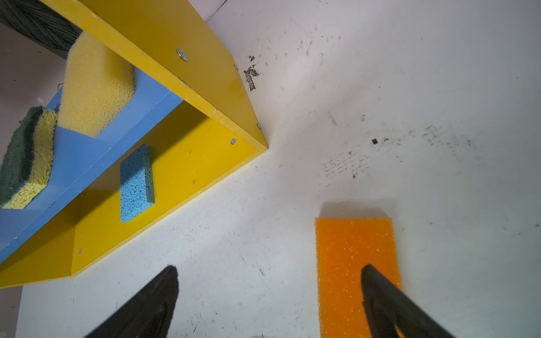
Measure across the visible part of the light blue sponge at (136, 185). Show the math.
True size ≈ 12.1 cm
Endpoints: (136, 149), (137, 215)
Size in pixels = √((137 − 136)² + (215 − 149)²) = 66 px
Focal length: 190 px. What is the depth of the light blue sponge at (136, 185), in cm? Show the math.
Distance from the camera = focal length × true size / size in pixels = 190 × 12.1 / 66 = 34.8 cm
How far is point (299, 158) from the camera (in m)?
0.241
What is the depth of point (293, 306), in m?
0.202
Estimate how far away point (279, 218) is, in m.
0.233
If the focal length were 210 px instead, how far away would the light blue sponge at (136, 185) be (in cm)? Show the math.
Distance from the camera = focal length × true size / size in pixels = 210 × 12.1 / 66 = 38.5 cm
